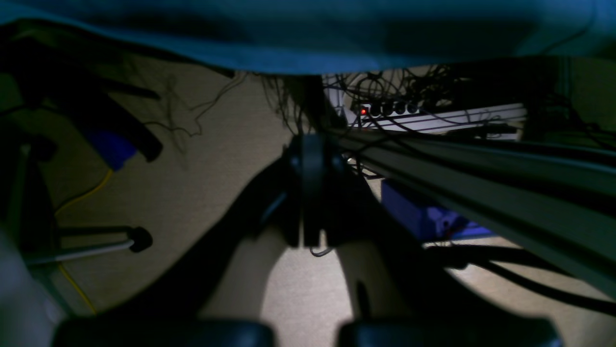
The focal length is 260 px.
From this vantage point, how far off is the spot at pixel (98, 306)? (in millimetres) 1003mm.
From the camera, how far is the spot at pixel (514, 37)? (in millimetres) 171mm.
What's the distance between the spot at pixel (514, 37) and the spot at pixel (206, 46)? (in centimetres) 19.6cm.
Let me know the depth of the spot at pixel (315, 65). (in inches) 6.6in.
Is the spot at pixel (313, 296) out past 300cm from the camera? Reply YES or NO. NO.
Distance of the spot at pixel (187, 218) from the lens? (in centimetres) 98.2cm.
